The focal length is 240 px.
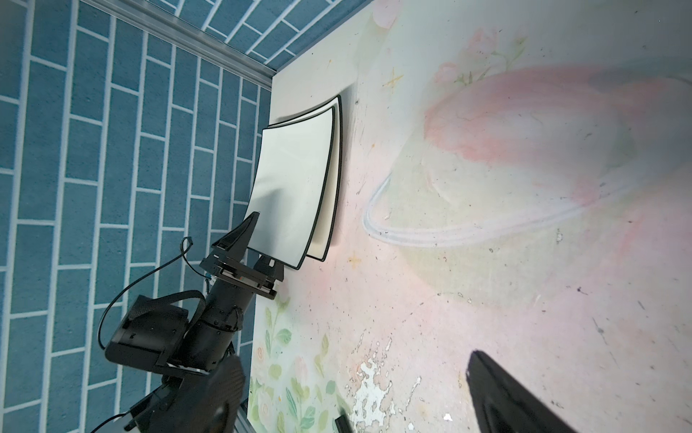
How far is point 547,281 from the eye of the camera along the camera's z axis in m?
0.19

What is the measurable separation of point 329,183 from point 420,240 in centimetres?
17.2

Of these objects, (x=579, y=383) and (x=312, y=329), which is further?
(x=312, y=329)

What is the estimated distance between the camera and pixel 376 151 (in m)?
0.32

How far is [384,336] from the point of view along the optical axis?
29.3 centimetres

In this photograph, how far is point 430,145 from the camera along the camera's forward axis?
26.3 centimetres

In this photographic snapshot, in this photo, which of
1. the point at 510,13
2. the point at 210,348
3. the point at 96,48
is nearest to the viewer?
the point at 510,13

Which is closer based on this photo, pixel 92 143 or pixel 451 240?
pixel 451 240

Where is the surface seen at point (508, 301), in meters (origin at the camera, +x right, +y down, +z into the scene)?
(0.132, 0.059, 0.206)

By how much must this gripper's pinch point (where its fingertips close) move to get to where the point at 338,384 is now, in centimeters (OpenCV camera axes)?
(-1.9, 15.7, 25.0)

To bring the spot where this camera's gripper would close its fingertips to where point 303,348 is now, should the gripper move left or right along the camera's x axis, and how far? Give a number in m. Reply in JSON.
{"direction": "left", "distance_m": 0.079}

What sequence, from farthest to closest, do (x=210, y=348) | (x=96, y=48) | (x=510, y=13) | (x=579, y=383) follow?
(x=96, y=48) → (x=210, y=348) → (x=510, y=13) → (x=579, y=383)

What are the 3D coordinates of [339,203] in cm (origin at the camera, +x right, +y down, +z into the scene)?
(-1.8, -3.2, 36.0)

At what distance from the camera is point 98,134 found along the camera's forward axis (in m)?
0.40

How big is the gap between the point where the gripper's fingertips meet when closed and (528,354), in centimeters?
18.0

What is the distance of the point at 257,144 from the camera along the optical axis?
581 mm

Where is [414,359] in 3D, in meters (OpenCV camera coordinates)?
(0.068, 0.134, 0.264)

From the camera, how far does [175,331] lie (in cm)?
28.1

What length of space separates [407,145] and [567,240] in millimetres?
170

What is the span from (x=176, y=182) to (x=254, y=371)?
0.40 metres

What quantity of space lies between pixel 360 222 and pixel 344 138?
0.402ft

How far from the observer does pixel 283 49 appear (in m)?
0.50

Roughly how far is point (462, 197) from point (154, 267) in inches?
21.04

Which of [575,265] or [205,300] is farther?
[205,300]

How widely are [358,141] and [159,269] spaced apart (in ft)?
1.43

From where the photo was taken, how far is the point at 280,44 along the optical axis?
1.576 ft

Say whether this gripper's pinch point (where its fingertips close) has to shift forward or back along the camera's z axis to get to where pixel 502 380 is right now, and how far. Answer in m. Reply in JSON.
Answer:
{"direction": "back", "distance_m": 0.021}
